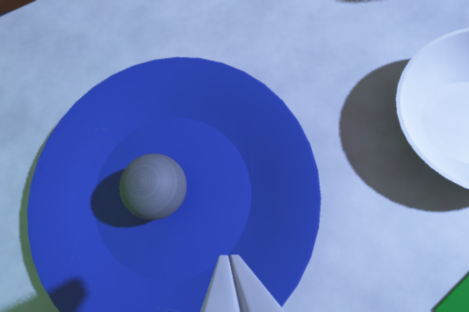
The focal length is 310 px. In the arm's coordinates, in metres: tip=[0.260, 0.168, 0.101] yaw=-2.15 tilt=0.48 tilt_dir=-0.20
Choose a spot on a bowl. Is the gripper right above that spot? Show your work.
Bowl: pixel (448, 106)
Where the gripper would land: (246, 253)
Gap right in the image ≈ 0.180 m
Gap up in the image ≈ 0.117 m
Image right, in the arm's axes = (cos(yaw), sin(yaw)) = (cos(-2.15), sin(-2.15)) = (-0.547, -0.837)
Image up, in the arm's axes = (-sin(yaw), cos(yaw)) = (0.837, -0.547)
Move = gap right × image right + gap up × image up = 0.180 × (-0.547, -0.837) + 0.117 × (0.837, -0.547) = (-0.001, -0.215) m
Goal = tip + move = (0.260, 0.168) + (-0.001, -0.215) = (0.259, -0.047) m
Length of the move = √((-0.001)² + (-0.215)²) = 0.215 m
Lined up (within 0.02 m)? 0.215 ≥ 0.02, so no
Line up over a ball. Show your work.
Ball: pixel (153, 186)
Where the gripper would land: (246, 253)
Gap right in the image ≈ -0.065 m
Gap up in the image ≈ 0.054 m
Image right, in the arm's axes = (cos(yaw), sin(yaw)) = (cos(-2.15), sin(-2.15)) = (-0.547, -0.837)
Image up, in the arm's axes = (-sin(yaw), cos(yaw)) = (0.837, -0.547)
Move = gap right × image right + gap up × image up = -0.065 × (-0.547, -0.837) + 0.054 × (0.837, -0.547) = (0.081, 0.025) m
Goal = tip + move = (0.260, 0.168) + (0.081, 0.025) = (0.341, 0.193) m
Length of the move = √(0.081² + 0.025²) = 0.085 m
Lined up before the move (within 0.02 m)? 0.085 ≥ 0.02, so no
